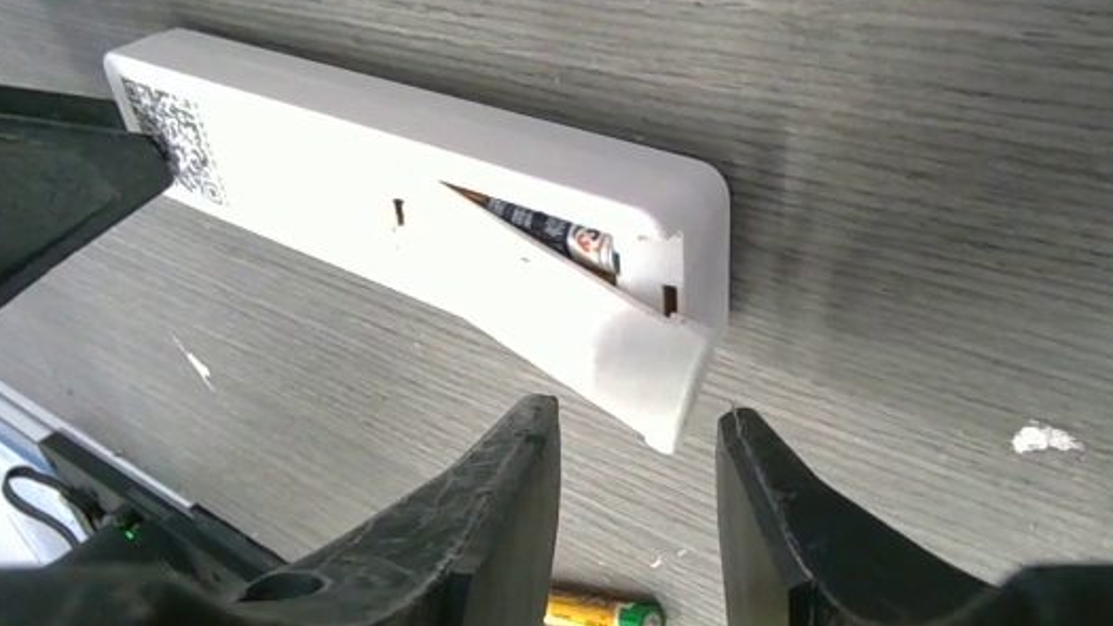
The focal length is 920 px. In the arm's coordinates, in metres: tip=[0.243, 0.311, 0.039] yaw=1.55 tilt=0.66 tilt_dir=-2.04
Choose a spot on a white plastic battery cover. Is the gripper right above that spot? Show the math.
White plastic battery cover: pixel (322, 153)
Going straight down, the gripper lands at: (646, 407)
Gap right in the image ≈ -0.074 m
Gap up in the image ≈ 0.026 m
Image right, in the arm's axes = (cos(yaw), sin(yaw)) = (cos(1.55), sin(1.55)) = (0.021, 1.000)
Image up, in the arm's axes = (-sin(yaw), cos(yaw)) = (-1.000, 0.021)
Move = gap right × image right + gap up × image up = -0.074 × (0.021, 1.000) + 0.026 × (-1.000, 0.021) = (-0.028, -0.073) m
New position = tip + move = (0.243, 0.311) + (-0.028, -0.073) = (0.215, 0.238) m
Length of the move = √((-0.028)² + (-0.073)²) = 0.078 m
Lined up (within 0.02 m)? 0.078 ≥ 0.02, so no
